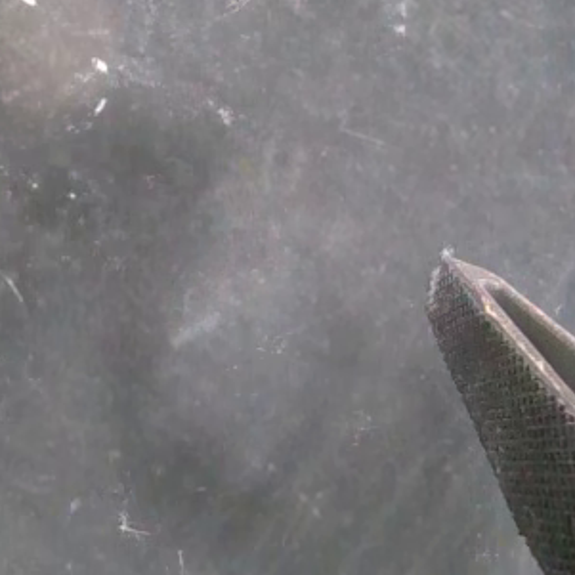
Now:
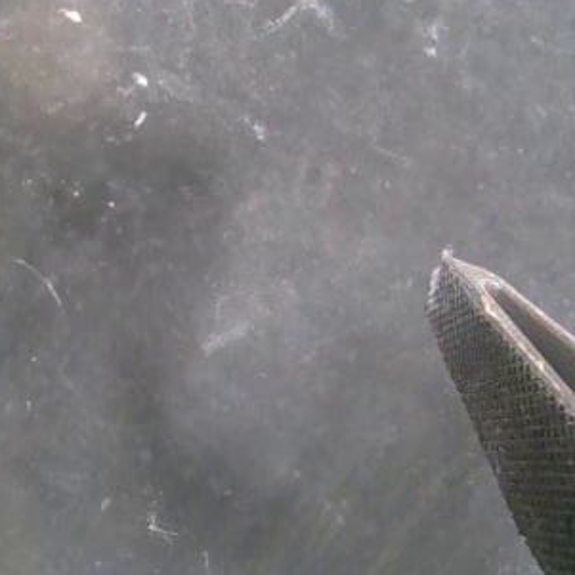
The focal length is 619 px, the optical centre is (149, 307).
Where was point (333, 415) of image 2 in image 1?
[307, 406]
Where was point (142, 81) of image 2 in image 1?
[101, 66]
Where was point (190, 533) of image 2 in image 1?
[162, 532]
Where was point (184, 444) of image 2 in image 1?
[154, 441]
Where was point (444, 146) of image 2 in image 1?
[415, 126]
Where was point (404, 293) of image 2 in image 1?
[376, 279]
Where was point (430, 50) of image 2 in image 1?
[399, 28]
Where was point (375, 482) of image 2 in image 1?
[351, 472]
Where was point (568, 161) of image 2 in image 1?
[541, 139]
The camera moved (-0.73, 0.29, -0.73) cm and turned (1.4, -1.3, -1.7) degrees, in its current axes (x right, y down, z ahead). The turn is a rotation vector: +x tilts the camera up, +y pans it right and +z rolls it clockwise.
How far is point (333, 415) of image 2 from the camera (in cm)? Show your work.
Same point in image 1: (307, 406)
Lens distortion: small
With the camera's turn undone = (307, 406) rotated by (-1.4, 1.3, 1.7) degrees = (319, 427)
Shift in x = 319 - 333 = -14 px
Pixels from centre = 319 - 149 = 170 px
Depth = (focal length × move right - pixels from centre × move ahead) / shift = (619 × (-0.73) - 170 × (-0.73)) / (-14) = (-451.87 - (-124.1)) / (-14) = -327.77 / (-14) = 23.4 cm
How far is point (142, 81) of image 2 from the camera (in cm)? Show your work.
Same point in image 1: (101, 66)
Lens distortion: small
With the camera's turn undone = (101, 66) rotated by (-1.4, 1.3, 1.7) degrees = (122, 82)
Shift in x = 122 - 142 = -20 px
Pixels from centre = 122 - 149 = -27 px
Depth = (focal length × move right - pixels from centre × move ahead) / shift = (619 × (-0.73) - (-27) × (-0.73)) / (-20) = (-451.87 - 19.71) / (-20) = -471.58 / (-20) = 23.6 cm
